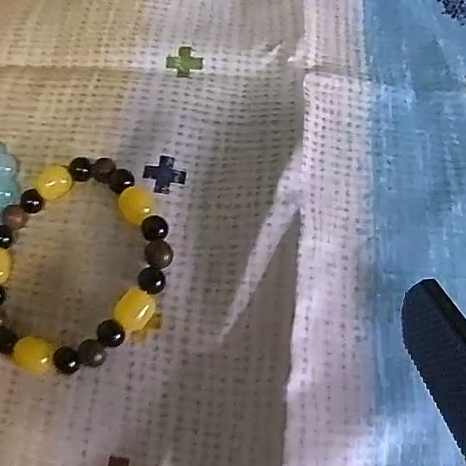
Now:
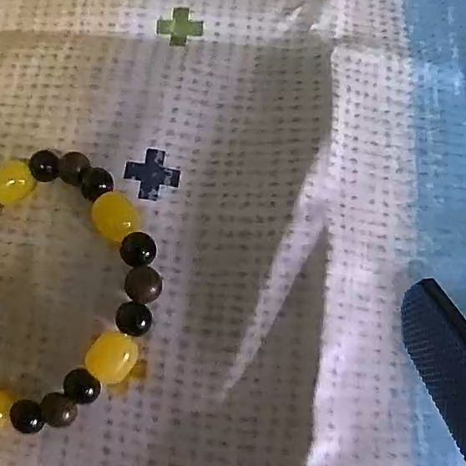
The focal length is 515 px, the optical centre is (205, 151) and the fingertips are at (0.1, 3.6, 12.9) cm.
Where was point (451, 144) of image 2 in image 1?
[402, 148]
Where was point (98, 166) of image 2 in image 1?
[123, 168]
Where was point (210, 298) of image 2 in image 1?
[210, 265]
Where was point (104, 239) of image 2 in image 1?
[128, 223]
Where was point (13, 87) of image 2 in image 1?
[52, 110]
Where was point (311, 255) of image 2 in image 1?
[287, 230]
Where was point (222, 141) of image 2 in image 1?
[218, 149]
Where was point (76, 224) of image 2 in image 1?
[106, 212]
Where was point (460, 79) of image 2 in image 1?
[412, 97]
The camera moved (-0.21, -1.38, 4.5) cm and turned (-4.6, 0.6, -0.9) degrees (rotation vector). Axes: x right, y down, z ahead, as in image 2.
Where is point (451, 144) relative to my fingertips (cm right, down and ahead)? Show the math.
Same point in image 1: (402, 148)
Lens distortion: too large to triangulate
Estimated depth ~ 15.4 cm
Right of the camera ~ 8.0 cm
Down from the camera ~ -0.2 cm
From the fingertips = (right, down, depth) - fingertips = (8.0, -0.2, 15.4) - (0.1, 3.6, 12.9) = (7.9, -3.8, 2.5) cm
Between the fingers? no
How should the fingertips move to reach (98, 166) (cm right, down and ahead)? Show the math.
Same point in image 1: (123, 168)
Lens distortion: small
With the camera's turn undone = (123, 168) rotated by (4.6, -0.6, 0.9) degrees = (117, 125)
Shift in y = 125 - 166 = -41 px
Pixels from centre = 125 - 151 = -26 px
Depth = (focal length * move down - pixels from centre * move ahead) / shift = (515 * (-1.38) - (-26) * 4.5) / (-41) = (-710.7 - (-117)) / (-41) = -593.7 / (-41) = 14.5 cm
Right of the camera = (x - centre x) * depth / focal length = (98 - 205) * 14.5 / 515 = -3.0 cm
Down from the camera = (y - centre y) * depth / focal length = (166 - 151) * 14.5 / 515 = 0.4 cm
From the fingertips = (right, down, depth) - fingertips = (-3.0, 0.4, 14.5) - (0.1, 3.6, 12.9) = (-3.1, -3.2, 1.6) cm
Between the fingers? no
